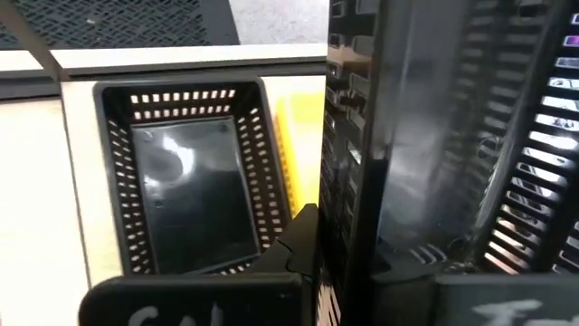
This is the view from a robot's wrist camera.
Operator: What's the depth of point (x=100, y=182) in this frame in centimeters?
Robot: 26.2 centimetres
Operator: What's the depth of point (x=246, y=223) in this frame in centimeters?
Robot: 26.7 centimetres
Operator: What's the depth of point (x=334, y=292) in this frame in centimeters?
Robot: 8.0 centimetres
